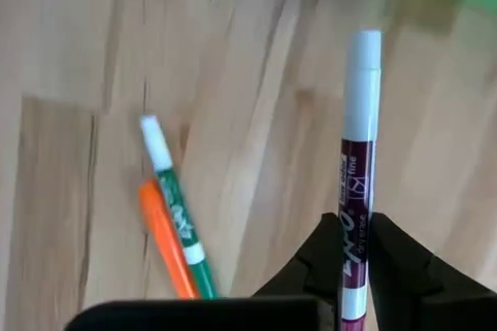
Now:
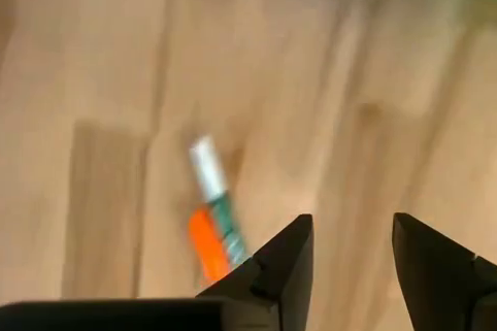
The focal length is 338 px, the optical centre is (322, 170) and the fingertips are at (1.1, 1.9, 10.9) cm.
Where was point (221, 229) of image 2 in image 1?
[167, 199]
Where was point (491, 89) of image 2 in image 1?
[410, 81]
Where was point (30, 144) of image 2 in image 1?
out of view
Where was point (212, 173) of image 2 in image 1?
[160, 148]
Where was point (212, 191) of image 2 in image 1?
[159, 162]
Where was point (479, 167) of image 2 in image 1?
[401, 152]
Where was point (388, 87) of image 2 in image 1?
[321, 75]
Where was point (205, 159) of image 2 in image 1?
[154, 133]
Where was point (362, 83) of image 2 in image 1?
[298, 70]
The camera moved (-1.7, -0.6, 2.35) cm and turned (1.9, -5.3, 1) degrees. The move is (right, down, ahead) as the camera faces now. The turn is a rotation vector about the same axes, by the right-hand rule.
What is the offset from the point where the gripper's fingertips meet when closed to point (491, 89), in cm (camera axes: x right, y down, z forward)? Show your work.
Match in image 1: (410, 81)
Lens distortion: small
Without the rotation = (410, 81) rotated by (-1.9, 5.3, -1) degrees = (442, 89)
Shift in x = 442 - 491 = -49 px
Pixels from centre = 442 - 322 = 120 px
Depth = (focal length · move right - pixels from centre · move ahead) / shift = (338 · (-1.7) - 120 · 2.35) / (-49) = (-574.6 - 282) / (-49) = -856.6 / (-49) = 17.5 cm
Right of the camera = (x - centre x) · depth / focal length = (491 - 322) · 17.5 / 338 = 8.8 cm
Down from the camera = (y - centre y) · depth / focal length = (89 - 170) · 17.5 / 338 = -4.2 cm
Offset = (right, down, depth) - fingertips = (8.8, -4.2, 17.5) - (1.1, 1.9, 10.9) = (7.7, -6.1, 6.6) cm
Between the fingers? no
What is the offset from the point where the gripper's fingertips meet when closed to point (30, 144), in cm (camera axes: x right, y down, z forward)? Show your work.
Match in image 1: out of view, so can't triangulate
Depth ≈ 17.4 cm
Right of the camera ≈ -15.3 cm
Down from the camera ≈ -1.4 cm
Offset = (right, down, depth) - fingertips = (-15.3, -1.4, 17.4) - (1.1, 1.9, 10.9) = (-16.4, -3.3, 6.5) cm
Between the fingers? no
